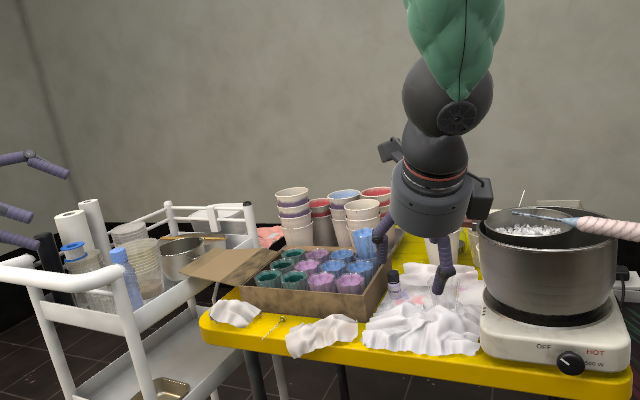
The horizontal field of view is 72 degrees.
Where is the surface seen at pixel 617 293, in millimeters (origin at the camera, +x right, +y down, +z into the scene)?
(677, 213, 1007)

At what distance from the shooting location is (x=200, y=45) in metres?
2.34

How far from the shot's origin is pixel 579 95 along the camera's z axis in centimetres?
172.7

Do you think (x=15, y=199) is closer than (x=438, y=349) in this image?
No

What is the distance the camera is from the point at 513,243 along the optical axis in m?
0.60

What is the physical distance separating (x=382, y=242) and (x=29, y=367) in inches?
94.79

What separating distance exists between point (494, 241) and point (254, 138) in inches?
75.35

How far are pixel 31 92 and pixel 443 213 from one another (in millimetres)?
3164

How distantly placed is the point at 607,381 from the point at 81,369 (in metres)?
2.27

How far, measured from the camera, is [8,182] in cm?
268.6

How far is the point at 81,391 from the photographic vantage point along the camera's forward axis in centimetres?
97.0

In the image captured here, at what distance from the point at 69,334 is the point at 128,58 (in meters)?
1.60

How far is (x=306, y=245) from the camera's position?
1019 millimetres

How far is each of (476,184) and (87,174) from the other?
3.06m

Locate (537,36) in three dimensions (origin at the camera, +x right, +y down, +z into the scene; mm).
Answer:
(847, -637, 1723)

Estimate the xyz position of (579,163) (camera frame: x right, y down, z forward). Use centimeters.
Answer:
(105.4, -14.8, 179.7)

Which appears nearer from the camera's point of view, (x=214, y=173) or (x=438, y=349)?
(x=438, y=349)

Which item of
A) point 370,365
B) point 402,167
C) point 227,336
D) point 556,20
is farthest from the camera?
point 556,20

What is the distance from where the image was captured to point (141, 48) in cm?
249.4

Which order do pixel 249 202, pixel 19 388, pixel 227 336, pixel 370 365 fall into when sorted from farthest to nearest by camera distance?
1. pixel 19 388
2. pixel 249 202
3. pixel 227 336
4. pixel 370 365

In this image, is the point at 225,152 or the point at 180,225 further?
the point at 180,225

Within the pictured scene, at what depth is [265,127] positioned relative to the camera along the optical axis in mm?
2329

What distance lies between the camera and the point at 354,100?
2.09 meters
